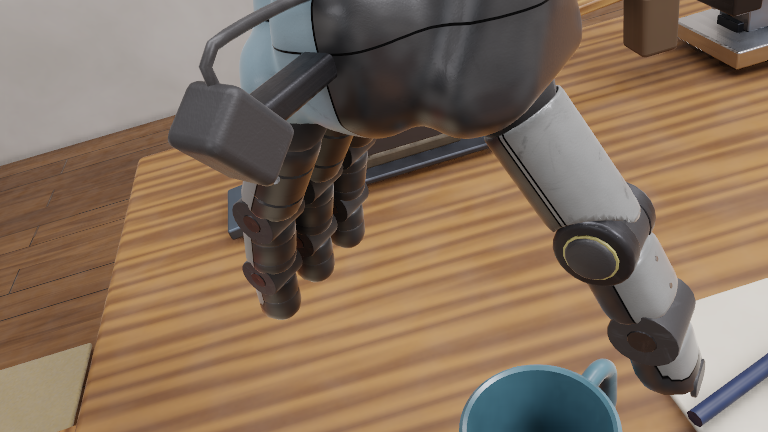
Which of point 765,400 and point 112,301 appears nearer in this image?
point 765,400

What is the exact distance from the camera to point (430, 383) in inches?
19.05

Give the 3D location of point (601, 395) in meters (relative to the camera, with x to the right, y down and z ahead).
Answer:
(0.114, 0.094, 0.334)

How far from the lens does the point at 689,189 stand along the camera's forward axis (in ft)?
1.965

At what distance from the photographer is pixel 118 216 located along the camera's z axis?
225.9cm

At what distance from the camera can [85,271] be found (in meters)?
2.023

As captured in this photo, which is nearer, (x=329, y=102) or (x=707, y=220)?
(x=329, y=102)

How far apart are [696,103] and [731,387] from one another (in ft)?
1.338

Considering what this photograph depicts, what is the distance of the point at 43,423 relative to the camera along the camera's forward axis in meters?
1.509

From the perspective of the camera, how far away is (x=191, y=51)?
9.026 ft

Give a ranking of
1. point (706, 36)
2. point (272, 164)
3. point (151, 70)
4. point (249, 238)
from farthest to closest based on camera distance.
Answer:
1. point (151, 70)
2. point (706, 36)
3. point (249, 238)
4. point (272, 164)

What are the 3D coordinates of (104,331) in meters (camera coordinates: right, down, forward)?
(-0.272, 0.112, 0.617)

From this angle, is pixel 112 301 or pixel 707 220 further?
pixel 112 301

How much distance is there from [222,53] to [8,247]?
1162 mm

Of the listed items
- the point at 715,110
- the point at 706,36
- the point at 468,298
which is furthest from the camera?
the point at 706,36

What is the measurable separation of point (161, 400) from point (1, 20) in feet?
8.483

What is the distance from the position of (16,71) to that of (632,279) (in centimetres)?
298.6

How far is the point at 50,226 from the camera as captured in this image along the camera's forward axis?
230.8cm

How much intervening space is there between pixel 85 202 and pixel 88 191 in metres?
0.083

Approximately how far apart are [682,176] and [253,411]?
1.484 feet

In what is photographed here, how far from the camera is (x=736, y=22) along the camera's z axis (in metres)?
0.754

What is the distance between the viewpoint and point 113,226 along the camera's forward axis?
7.253 ft

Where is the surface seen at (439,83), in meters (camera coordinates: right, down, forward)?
(0.016, -0.038, 0.183)
